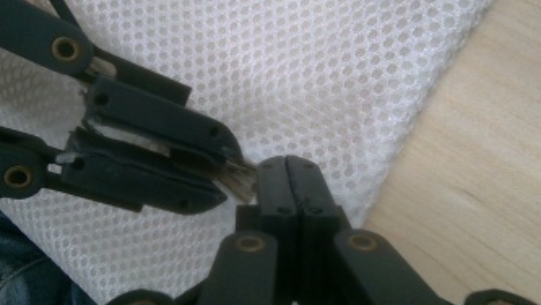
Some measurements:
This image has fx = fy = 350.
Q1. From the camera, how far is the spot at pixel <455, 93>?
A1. The spot at pixel <455, 93> appears at a camera distance of 10.8 cm.

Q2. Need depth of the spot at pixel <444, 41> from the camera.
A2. The depth at the spot at pixel <444, 41> is 10.7 cm.

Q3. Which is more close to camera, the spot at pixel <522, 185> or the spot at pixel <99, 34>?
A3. The nearer to the camera, of the spot at pixel <522, 185> and the spot at pixel <99, 34>, is the spot at pixel <522, 185>.

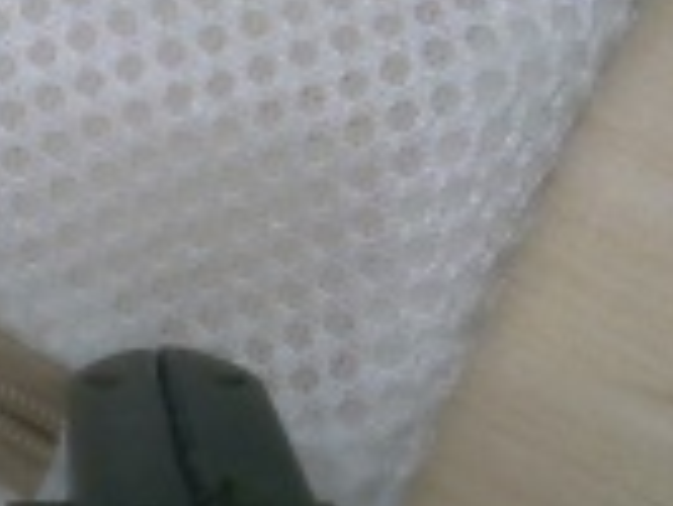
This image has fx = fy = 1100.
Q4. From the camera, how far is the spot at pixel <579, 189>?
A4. The spot at pixel <579, 189> appears at a camera distance of 11.9 cm.

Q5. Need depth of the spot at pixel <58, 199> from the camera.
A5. The depth at the spot at pixel <58, 199> is 9.3 cm.

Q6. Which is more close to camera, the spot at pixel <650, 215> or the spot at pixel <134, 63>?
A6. The nearer to the camera, of the spot at pixel <650, 215> and the spot at pixel <134, 63>, is the spot at pixel <134, 63>.

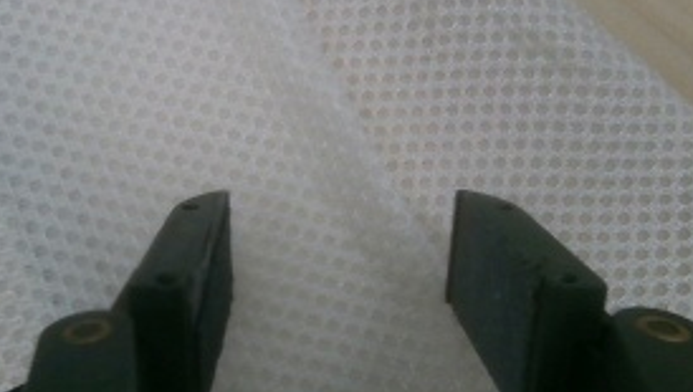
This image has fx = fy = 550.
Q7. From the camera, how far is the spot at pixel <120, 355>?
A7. The spot at pixel <120, 355> appears at a camera distance of 6.0 cm.

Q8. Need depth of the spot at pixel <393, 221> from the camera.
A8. The depth at the spot at pixel <393, 221> is 13.8 cm.

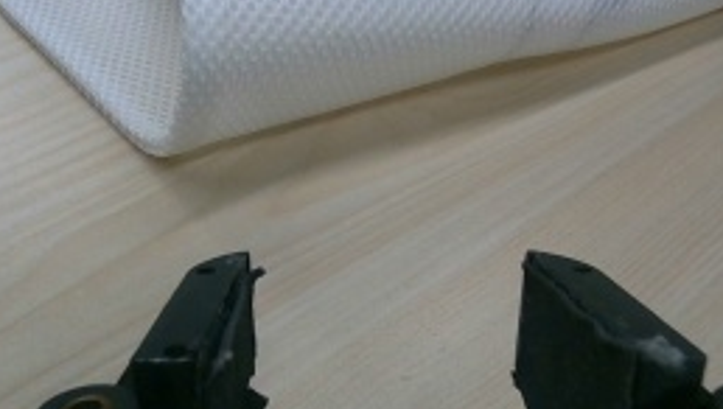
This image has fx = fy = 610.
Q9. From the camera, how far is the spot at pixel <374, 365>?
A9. The spot at pixel <374, 365> appears at a camera distance of 16.9 cm.

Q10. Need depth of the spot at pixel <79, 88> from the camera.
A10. The depth at the spot at pixel <79, 88> is 23.1 cm.

